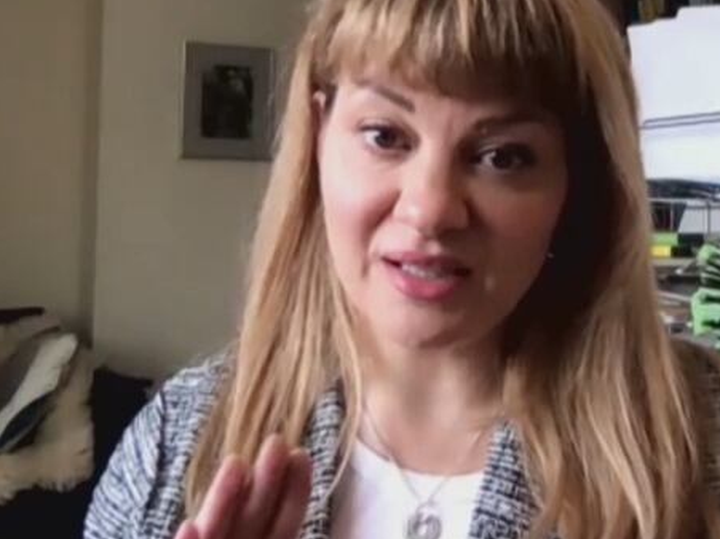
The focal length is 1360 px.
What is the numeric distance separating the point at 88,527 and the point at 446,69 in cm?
49

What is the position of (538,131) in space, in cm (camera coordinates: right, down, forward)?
(13, -10, 96)

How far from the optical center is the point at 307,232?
1.12 meters

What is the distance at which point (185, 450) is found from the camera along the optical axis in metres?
1.08

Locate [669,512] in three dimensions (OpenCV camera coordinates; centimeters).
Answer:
(21, 17, 95)

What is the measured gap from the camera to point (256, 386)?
1107mm

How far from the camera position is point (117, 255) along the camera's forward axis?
3784 millimetres

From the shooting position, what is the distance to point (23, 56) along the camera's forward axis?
12.5 ft

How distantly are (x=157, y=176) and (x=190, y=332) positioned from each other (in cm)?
46

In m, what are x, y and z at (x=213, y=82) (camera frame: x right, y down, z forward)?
(-0.42, -0.54, 3.87)

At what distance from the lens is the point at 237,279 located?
156 inches

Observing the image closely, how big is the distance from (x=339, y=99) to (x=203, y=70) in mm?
2907

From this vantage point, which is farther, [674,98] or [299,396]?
[674,98]

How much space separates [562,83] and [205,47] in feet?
9.75

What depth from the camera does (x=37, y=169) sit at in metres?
3.86

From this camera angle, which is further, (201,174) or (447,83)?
(201,174)

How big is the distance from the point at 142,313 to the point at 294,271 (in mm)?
2753

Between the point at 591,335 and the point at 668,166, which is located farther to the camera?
the point at 668,166

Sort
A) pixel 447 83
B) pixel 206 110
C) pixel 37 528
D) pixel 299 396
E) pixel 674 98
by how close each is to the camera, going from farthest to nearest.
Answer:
1. pixel 206 110
2. pixel 37 528
3. pixel 674 98
4. pixel 299 396
5. pixel 447 83

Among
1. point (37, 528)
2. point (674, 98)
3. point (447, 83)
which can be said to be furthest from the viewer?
point (37, 528)

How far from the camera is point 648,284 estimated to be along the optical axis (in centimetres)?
105

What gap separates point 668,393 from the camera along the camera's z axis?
0.99 metres

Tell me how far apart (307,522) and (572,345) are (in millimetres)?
244
